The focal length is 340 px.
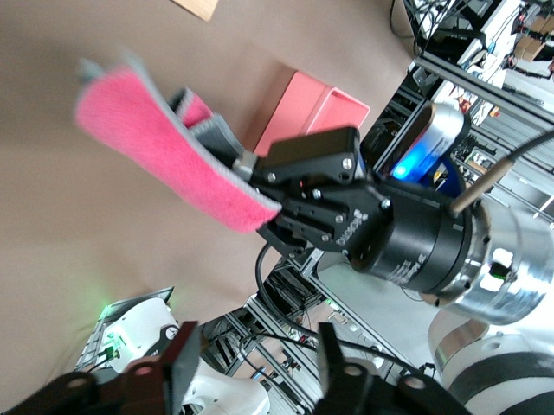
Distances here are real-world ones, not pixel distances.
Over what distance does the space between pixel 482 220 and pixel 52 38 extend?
0.461 meters

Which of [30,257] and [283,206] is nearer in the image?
[283,206]

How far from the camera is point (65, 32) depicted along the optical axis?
14.70 inches

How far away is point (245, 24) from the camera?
1.791 feet

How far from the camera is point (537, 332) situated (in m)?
0.262

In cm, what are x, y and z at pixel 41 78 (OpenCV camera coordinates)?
(-27.5, -15.4, 38.4)

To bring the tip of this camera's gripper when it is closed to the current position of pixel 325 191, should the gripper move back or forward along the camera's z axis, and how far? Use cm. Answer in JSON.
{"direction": "forward", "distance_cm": 7.1}

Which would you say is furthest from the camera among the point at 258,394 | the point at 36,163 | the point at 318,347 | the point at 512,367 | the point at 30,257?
the point at 258,394

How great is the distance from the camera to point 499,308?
0.791 ft

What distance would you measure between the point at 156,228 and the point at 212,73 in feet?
1.125

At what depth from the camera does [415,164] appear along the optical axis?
0.265 metres

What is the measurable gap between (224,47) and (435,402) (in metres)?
0.567

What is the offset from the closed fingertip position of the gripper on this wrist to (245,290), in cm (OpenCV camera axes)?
(-13.1, 26.2, 121.5)

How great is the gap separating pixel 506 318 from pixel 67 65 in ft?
1.683

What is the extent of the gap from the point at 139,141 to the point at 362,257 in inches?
7.13

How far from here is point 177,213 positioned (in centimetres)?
72.8

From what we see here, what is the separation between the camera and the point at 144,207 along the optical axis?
0.641 meters

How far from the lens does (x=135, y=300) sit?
0.824 metres

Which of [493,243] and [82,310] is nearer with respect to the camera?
[493,243]

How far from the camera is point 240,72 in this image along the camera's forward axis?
60.4 centimetres

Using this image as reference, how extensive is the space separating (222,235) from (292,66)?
0.483 meters

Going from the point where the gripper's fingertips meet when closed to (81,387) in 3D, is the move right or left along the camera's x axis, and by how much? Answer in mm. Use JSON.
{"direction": "left", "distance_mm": 50}

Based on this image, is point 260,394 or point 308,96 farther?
point 260,394

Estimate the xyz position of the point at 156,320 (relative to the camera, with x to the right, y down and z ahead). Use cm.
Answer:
(-31.7, 28.1, 85.8)

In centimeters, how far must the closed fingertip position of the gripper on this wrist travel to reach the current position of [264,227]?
11.7

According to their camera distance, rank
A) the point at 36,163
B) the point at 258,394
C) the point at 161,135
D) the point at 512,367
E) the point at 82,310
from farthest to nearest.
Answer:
the point at 258,394, the point at 82,310, the point at 36,163, the point at 512,367, the point at 161,135

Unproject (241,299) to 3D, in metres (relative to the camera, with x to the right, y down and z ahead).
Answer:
(-0.163, 0.372, 1.412)
